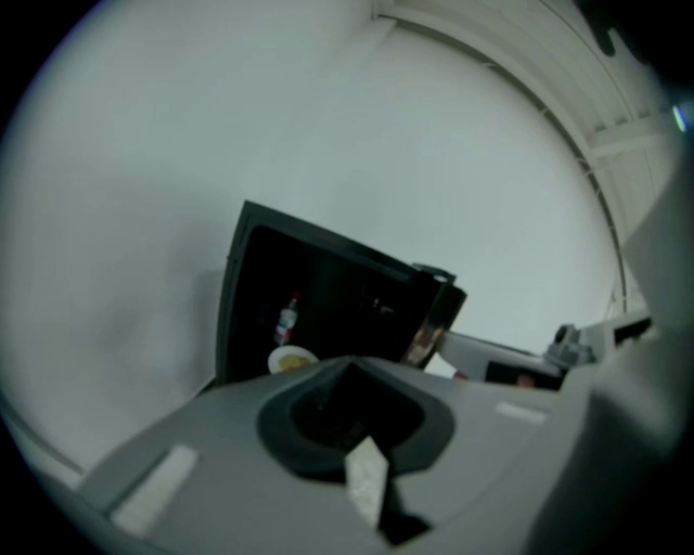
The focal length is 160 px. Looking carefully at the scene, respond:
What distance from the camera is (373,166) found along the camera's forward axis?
59.9 centimetres

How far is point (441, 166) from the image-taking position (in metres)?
0.592

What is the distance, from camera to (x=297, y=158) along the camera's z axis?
0.587 m

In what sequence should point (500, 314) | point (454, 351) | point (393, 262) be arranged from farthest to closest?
point (500, 314) > point (393, 262) > point (454, 351)

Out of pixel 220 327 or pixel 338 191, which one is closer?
pixel 220 327

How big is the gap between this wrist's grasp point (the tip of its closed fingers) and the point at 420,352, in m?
0.184

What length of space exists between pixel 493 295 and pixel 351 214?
2.707 ft

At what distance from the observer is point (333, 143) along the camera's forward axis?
579 mm

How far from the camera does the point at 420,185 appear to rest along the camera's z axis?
61.2cm

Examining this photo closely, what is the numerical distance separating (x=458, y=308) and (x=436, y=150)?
0.763 metres

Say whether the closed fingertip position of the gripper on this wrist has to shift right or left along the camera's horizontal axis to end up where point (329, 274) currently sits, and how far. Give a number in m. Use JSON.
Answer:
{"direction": "left", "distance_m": 0.080}

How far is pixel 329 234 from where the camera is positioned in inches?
10.10

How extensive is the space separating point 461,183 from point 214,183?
97.7 centimetres

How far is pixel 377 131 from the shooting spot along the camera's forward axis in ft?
1.864

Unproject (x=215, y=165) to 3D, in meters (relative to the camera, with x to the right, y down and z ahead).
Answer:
(-0.409, -0.346, 0.355)

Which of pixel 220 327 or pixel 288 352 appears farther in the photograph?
pixel 288 352

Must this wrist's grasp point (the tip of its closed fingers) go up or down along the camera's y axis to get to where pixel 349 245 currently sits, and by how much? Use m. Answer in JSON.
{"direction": "up", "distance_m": 0.106}

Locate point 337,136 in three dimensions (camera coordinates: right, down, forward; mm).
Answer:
(-50, -615, 572)

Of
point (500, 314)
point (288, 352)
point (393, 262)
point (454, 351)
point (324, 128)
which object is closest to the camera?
point (454, 351)

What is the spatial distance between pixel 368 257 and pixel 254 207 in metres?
0.214

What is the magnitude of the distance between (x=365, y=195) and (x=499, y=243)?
0.710 m

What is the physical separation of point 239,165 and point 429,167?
764 mm

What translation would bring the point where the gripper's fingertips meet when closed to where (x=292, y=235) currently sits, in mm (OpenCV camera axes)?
(-104, -125, 152)

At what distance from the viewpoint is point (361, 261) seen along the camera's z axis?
10.38 inches

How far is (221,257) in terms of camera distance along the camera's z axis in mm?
559

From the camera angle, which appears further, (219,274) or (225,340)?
(219,274)

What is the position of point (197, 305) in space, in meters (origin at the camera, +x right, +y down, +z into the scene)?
(-0.590, 0.105, 0.499)
